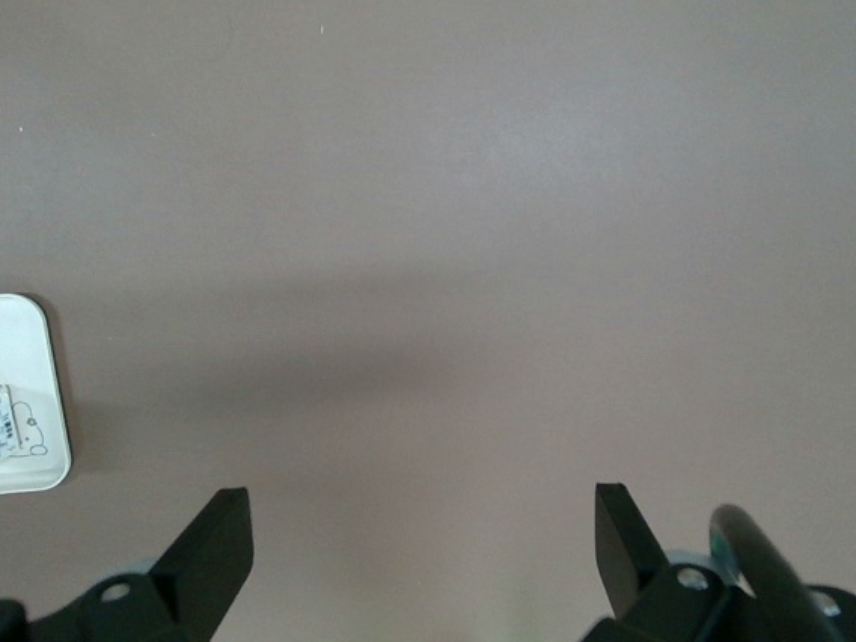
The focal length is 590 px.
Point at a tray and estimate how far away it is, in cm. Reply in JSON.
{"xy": [38, 388], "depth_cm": 62.4}
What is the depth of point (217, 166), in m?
0.599
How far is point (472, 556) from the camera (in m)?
0.666
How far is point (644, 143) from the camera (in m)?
0.600
